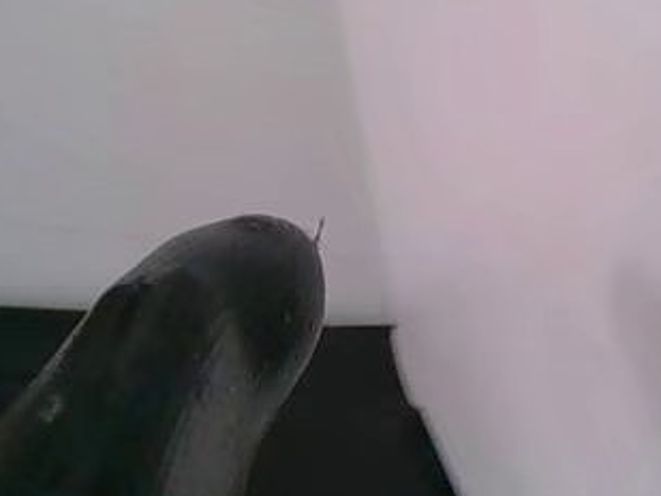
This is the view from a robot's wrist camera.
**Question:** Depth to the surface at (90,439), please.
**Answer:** 6.5 cm

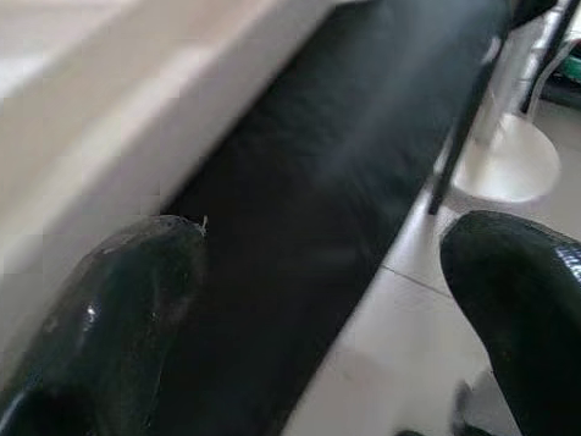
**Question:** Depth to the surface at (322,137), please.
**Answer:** 19.8 cm

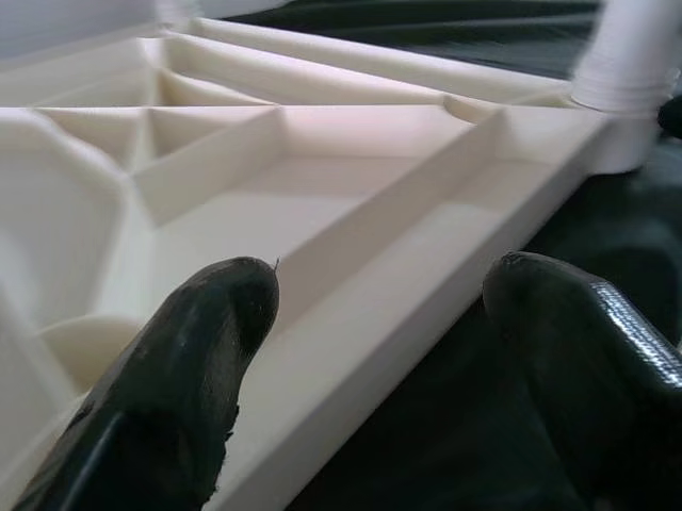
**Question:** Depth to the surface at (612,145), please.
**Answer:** 22.4 cm

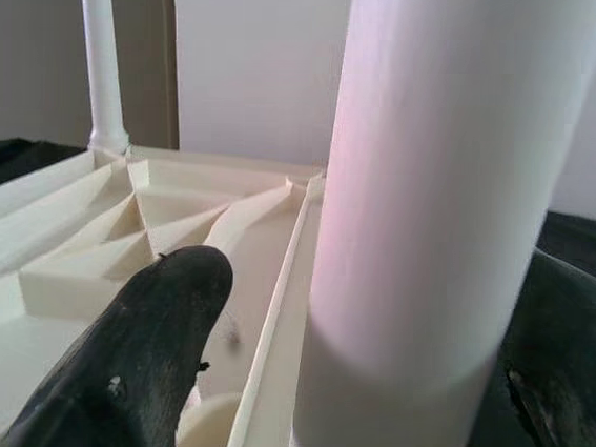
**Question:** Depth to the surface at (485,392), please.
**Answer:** 7.0 cm

